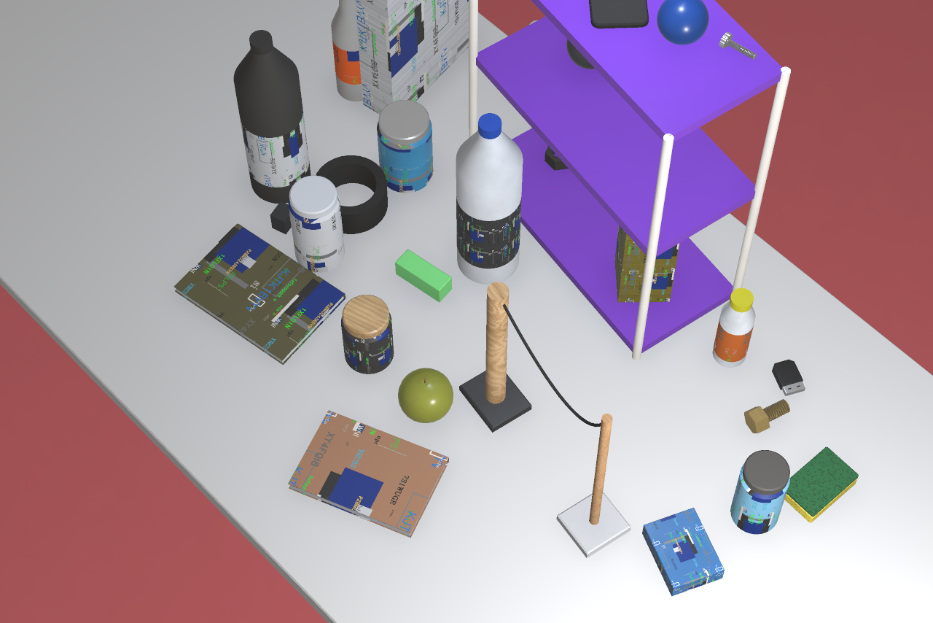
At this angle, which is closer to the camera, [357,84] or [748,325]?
[748,325]

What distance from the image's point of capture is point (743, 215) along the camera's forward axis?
3.575 meters

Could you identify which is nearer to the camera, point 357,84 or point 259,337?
point 259,337

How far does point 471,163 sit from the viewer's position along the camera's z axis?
7.875 ft

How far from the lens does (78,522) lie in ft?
10.590

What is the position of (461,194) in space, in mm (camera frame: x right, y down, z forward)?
(-7, -155, 2457)

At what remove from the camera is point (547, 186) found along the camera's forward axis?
8.778 ft

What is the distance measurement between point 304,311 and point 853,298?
4.316ft

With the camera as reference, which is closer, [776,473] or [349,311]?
[776,473]

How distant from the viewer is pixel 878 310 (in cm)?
345.9

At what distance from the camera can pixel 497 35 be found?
9.342 feet

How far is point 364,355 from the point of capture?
2478mm

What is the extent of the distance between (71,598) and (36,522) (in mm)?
162

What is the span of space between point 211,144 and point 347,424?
1.722 ft

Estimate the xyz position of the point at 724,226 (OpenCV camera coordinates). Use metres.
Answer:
(0.370, -0.122, 2.656)

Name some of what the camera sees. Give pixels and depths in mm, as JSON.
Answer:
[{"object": "bolt", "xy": [735, 45], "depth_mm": 2184}]

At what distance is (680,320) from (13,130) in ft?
3.367

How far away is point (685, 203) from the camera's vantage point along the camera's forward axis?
2369 millimetres
